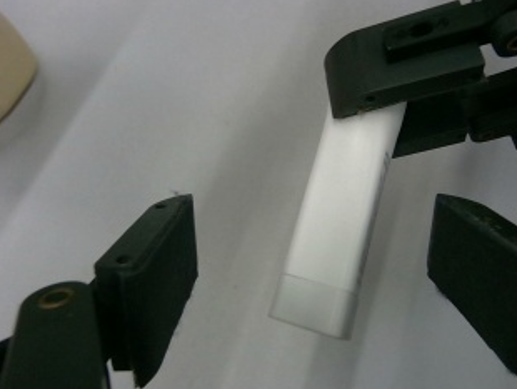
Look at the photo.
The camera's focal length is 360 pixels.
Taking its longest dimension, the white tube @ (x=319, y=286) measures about 5.9 centimetres.
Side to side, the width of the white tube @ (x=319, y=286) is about 2.0 centimetres.
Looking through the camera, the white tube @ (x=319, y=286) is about 9.1 centimetres away.
